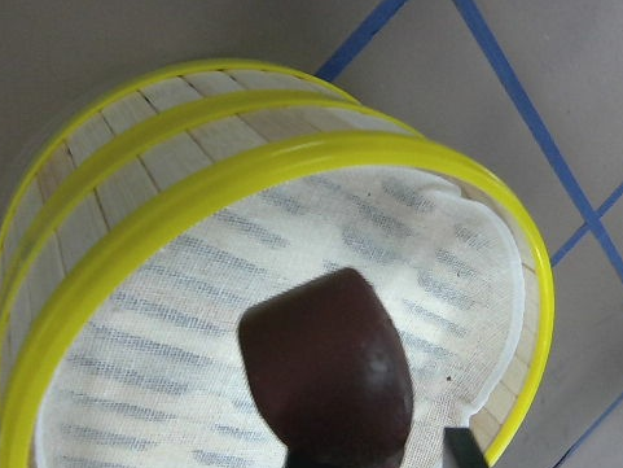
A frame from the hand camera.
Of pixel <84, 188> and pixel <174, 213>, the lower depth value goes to pixel <174, 213>.
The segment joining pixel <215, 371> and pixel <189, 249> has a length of 57 millimetres.
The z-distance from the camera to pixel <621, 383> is 560 millimetres.
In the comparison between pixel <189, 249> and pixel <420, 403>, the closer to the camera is pixel <189, 249>.
